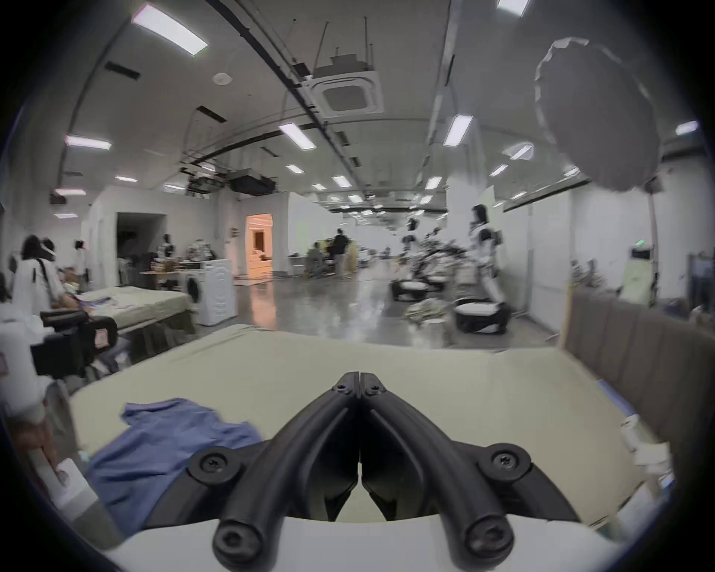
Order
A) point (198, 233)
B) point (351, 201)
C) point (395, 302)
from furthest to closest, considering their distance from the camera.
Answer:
point (351, 201) → point (198, 233) → point (395, 302)

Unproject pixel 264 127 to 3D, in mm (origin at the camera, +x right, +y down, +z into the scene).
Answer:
(-2997, -5093, 5146)

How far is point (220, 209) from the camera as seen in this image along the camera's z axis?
261.22 inches

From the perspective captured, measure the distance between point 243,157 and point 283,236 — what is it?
378.0 cm

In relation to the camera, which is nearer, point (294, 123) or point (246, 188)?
point (294, 123)

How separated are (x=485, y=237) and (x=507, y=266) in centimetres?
196.6

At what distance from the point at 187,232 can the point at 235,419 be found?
790.4cm

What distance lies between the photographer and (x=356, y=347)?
102.0cm

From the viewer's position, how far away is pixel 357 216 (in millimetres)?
8211

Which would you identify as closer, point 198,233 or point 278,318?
point 278,318

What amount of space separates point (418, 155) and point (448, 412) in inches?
353.19

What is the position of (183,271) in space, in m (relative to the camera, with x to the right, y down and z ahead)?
(-2.369, -0.200, 2.252)

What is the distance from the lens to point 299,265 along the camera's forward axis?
7.370 metres

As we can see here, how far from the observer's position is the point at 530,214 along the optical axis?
8.080ft

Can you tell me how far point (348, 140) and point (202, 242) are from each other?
22.684ft

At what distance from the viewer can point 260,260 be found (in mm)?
7858

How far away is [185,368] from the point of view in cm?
65.3

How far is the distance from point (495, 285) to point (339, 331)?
2022 mm

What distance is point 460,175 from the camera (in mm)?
5258

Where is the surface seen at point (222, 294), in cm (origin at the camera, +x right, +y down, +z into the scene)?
(-185.6, 10.5, 253.3)

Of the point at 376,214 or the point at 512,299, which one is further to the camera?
the point at 376,214

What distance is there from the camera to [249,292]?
4902mm

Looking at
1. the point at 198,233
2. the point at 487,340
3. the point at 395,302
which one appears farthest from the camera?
the point at 198,233
